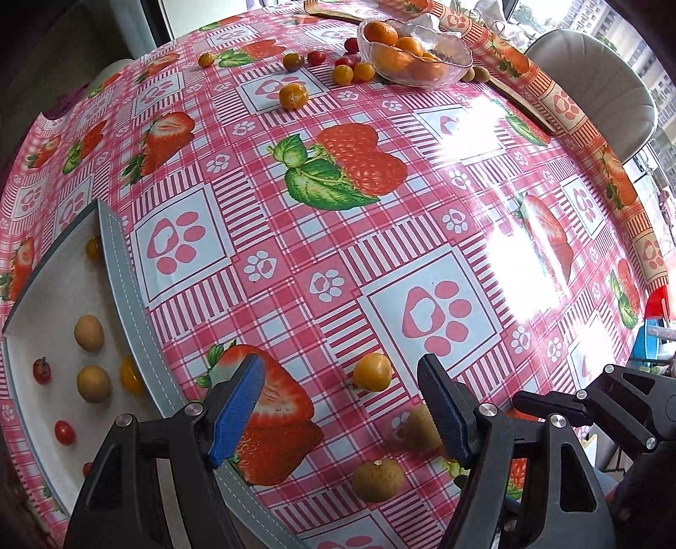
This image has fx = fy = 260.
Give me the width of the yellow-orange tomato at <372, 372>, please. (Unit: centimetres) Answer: 2.1cm
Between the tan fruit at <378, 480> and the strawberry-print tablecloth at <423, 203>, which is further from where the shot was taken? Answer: the strawberry-print tablecloth
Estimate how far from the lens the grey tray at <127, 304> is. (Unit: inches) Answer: 4.3in
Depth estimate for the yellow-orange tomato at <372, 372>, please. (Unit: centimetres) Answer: 12.2cm
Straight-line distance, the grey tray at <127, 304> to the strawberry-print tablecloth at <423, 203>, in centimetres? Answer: 19.5cm
